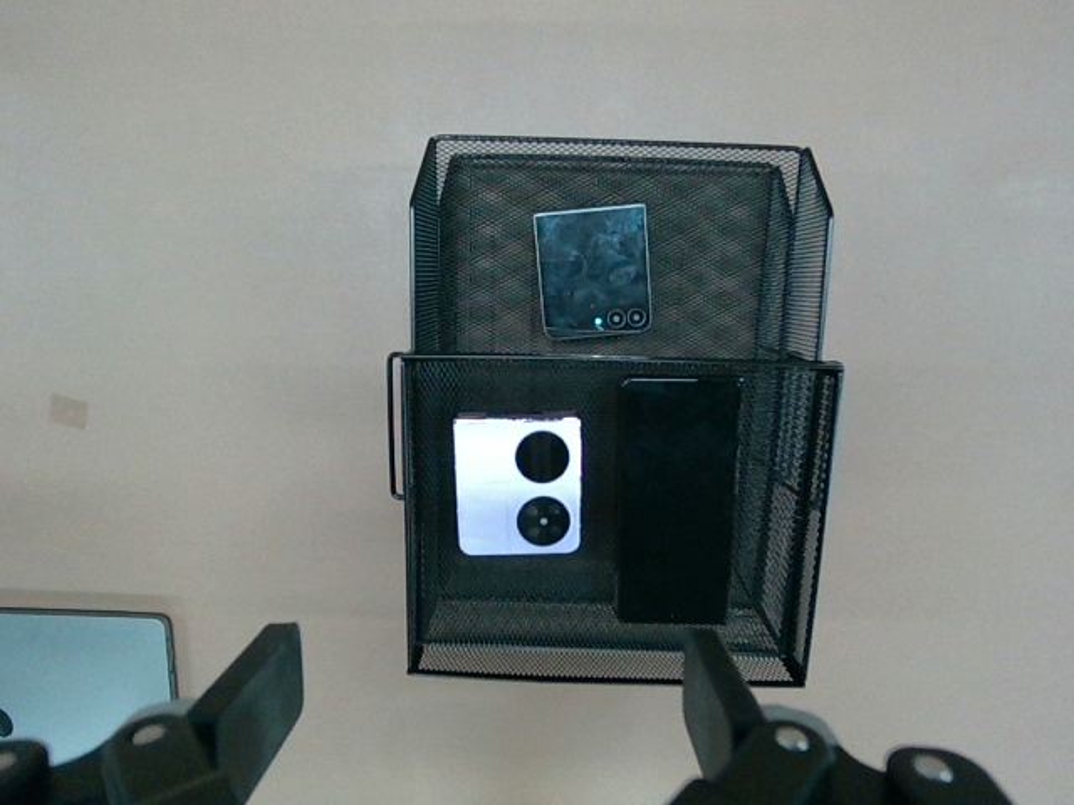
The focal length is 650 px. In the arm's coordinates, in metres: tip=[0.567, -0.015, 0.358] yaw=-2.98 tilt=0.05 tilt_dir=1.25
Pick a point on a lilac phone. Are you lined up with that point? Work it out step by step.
Lilac phone: pixel (519, 485)
Spot straight below the gripper: (527, 448)
Offset right in the picture ≈ -0.005 m
Offset up in the picture ≈ -0.023 m
Picture right, in the arm's axes = (cos(yaw), sin(yaw)) = (cos(-2.98), sin(-2.98)) = (-0.987, -0.161)
Picture up, in the arm's axes = (-sin(yaw), cos(yaw)) = (0.161, -0.987)
Move = offset right * picture right + offset up * picture up = -0.005 * (-0.987, -0.161) + (-0.023) * (0.161, -0.987) = (0.001, 0.024) m
Goal = tip + move = (0.567, -0.015) + (0.001, 0.024) = (0.568, 0.009) m
Length of the move = sqrt(0.001^2 + 0.024^2) = 0.024 m
Lined up (within 0.02 m)? 0.024 >= 0.02, so no
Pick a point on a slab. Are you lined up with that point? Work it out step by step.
Slab: pixel (678, 498)
Spot straight below the gripper: (527, 448)
Offset right in the picture ≈ 0.093 m
Offset up in the picture ≈ -0.035 m
Picture right, in the arm's axes = (cos(yaw), sin(yaw)) = (cos(-2.98), sin(-2.98)) = (-0.987, -0.161)
Picture up, in the arm's axes = (-sin(yaw), cos(yaw)) = (0.161, -0.987)
Move = offset right * picture right + offset up * picture up = 0.093 * (-0.987, -0.161) + (-0.035) * (0.161, -0.987) = (-0.097, 0.020) m
Goal = tip + move = (0.567, -0.015) + (-0.097, 0.020) = (0.470, 0.005) m
Length of the move = sqrt((-0.097)^2 + 0.020^2) = 0.099 m
Lined up (within 0.02 m)? 0.099 >= 0.02, so no
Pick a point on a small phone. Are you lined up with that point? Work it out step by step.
Small phone: pixel (591, 272)
Spot straight below the gripper: (527, 448)
Offset right in the picture ≈ 0.041 m
Offset up in the picture ≈ 0.104 m
Picture right, in the arm's axes = (cos(yaw), sin(yaw)) = (cos(-2.98), sin(-2.98)) = (-0.987, -0.161)
Picture up, in the arm's axes = (-sin(yaw), cos(yaw)) = (0.161, -0.987)
Move = offset right * picture right + offset up * picture up = 0.041 * (-0.987, -0.161) + 0.104 * (0.161, -0.987) = (-0.024, -0.109) m
Goal = tip + move = (0.567, -0.015) + (-0.024, -0.109) = (0.543, -0.124) m
Length of the move = sqrt((-0.024)^2 + (-0.109)^2) = 0.112 m
Lined up (within 0.02 m)? 0.112 >= 0.02, so no
